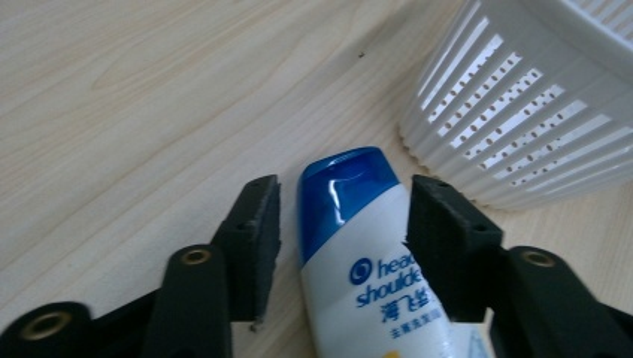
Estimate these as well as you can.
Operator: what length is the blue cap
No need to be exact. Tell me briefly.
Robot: Estimated 5 centimetres.
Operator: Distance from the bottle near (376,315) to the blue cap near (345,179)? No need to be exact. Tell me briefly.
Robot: roughly 5 centimetres
